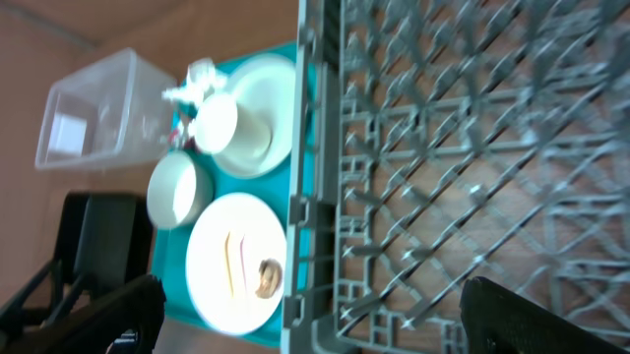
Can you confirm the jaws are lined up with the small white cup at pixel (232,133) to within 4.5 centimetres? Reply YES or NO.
NO

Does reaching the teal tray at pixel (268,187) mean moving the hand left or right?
left

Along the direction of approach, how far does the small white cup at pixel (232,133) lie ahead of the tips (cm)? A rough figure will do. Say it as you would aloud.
thirty centimetres

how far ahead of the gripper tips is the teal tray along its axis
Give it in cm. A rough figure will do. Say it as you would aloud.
thirty-four centimetres

